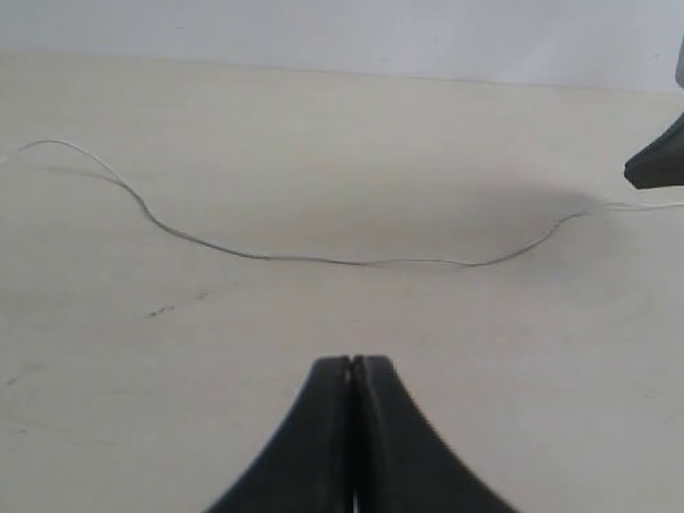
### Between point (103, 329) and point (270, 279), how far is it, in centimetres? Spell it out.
ten centimetres

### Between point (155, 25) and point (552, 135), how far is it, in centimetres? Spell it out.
forty centimetres

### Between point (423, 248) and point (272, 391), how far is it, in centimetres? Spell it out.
seventeen centimetres

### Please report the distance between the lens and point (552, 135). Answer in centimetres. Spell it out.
sixty-three centimetres

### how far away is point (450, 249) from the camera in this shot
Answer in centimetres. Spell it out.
forty-seven centimetres

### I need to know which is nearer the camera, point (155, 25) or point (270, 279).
point (270, 279)

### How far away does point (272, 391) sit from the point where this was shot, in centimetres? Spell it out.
thirty-five centimetres

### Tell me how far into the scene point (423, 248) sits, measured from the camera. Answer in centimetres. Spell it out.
forty-six centimetres

